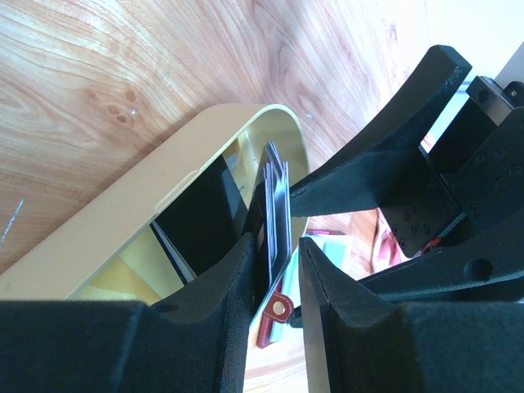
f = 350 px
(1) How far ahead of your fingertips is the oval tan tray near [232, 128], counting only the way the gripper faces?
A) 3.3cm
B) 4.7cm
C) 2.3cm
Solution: B) 4.7cm
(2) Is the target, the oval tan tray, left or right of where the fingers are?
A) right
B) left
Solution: B) left
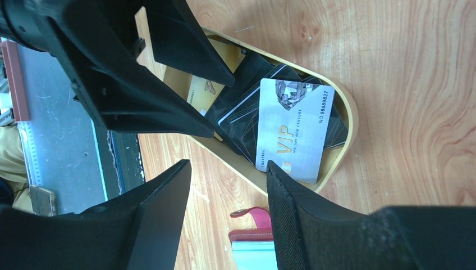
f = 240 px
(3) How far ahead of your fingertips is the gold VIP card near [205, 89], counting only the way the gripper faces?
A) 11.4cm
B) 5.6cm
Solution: A) 11.4cm
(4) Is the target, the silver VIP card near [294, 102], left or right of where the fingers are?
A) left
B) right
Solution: B) right
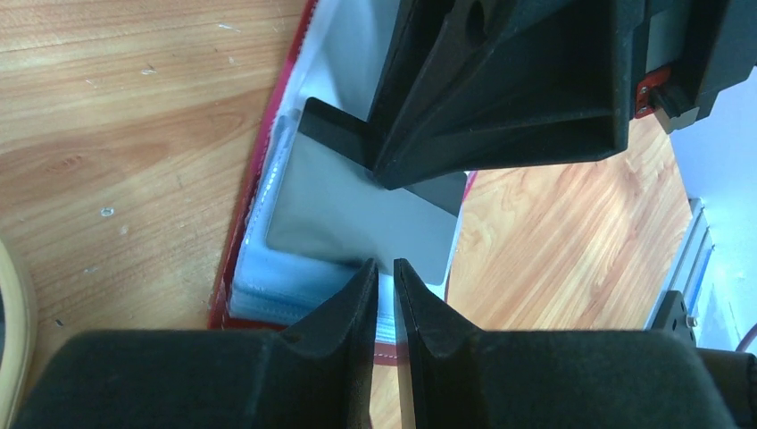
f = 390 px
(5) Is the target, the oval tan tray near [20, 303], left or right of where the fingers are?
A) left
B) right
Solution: A) left
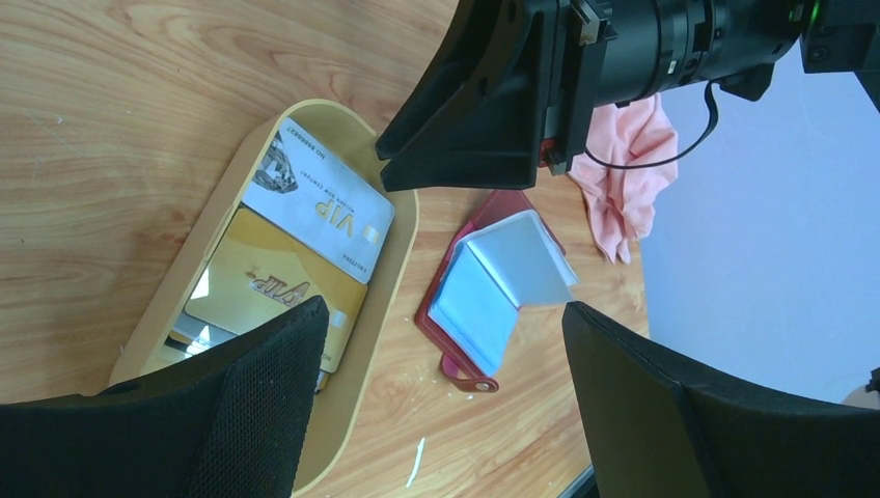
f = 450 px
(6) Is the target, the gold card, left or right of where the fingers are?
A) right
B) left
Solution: B) left
